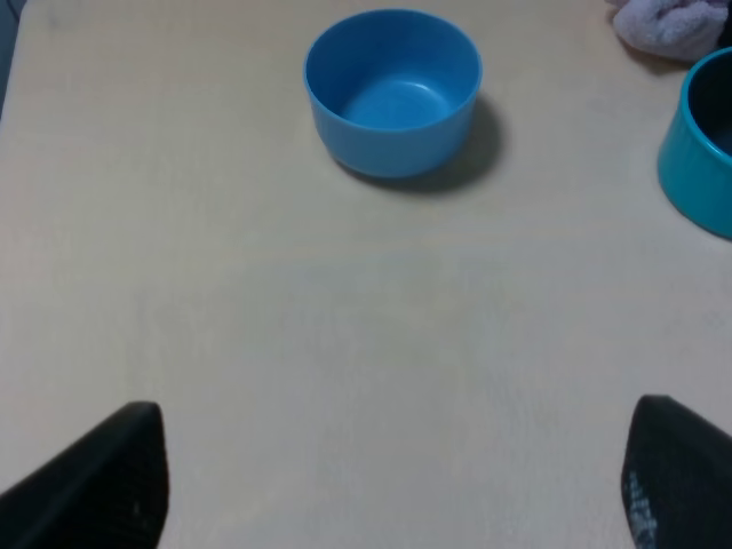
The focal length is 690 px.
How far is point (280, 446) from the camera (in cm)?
36.8
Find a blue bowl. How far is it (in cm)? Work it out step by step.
Pixel: (694, 157)
Edge pixels: (694, 65), (694, 221)
Span in pixels = 221 - 65 = 156 px
True span ≈ 9.3 cm
Depth = focal length · true span / span in pixels = 690 · 9.3 / 156 = 41.1 cm
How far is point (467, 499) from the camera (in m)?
0.347
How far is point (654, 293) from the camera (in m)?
0.416
